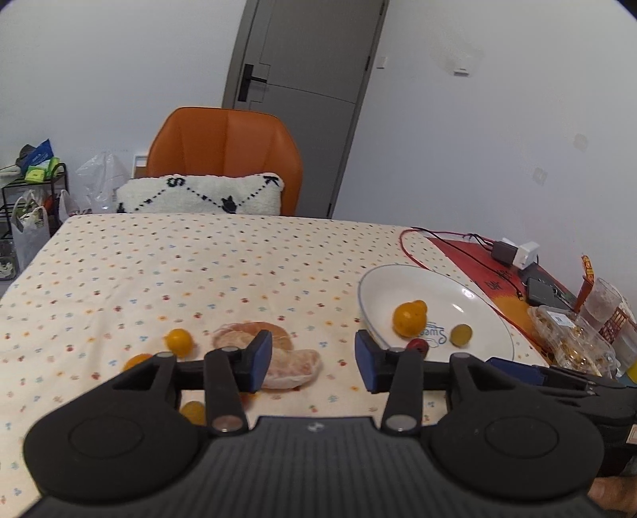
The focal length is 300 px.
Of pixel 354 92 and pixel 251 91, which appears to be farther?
pixel 354 92

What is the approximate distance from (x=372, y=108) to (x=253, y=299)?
67.84 inches

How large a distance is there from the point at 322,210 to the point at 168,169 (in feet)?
4.91

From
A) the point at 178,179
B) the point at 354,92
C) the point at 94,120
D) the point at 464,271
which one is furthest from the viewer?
the point at 354,92

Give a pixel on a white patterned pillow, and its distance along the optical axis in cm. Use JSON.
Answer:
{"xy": [198, 195], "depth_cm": 71.8}

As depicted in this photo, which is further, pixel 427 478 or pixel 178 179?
pixel 178 179

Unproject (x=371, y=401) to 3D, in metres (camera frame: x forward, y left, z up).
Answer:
(0.240, -0.050, -0.119)

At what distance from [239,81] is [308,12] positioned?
0.62 m

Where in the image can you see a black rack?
(51,182)

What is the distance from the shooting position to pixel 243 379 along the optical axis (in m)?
0.10

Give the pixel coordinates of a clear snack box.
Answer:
(573,339)

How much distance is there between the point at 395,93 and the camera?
4.698 feet

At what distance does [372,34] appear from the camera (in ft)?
4.87

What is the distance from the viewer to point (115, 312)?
0.818 ft

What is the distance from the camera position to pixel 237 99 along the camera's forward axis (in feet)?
4.92

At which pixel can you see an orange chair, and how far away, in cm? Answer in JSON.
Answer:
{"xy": [223, 147], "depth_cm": 83.8}

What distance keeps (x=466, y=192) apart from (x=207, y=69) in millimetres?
1508

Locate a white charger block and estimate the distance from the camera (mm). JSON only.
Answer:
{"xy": [526, 255], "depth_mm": 559}

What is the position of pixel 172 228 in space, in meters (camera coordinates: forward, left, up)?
(0.415, 0.219, 0.058)

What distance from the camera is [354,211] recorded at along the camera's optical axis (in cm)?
187.9

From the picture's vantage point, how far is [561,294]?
576mm

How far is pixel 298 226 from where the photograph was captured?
523mm

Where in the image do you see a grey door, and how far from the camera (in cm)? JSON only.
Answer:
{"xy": [302, 80], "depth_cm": 155.7}
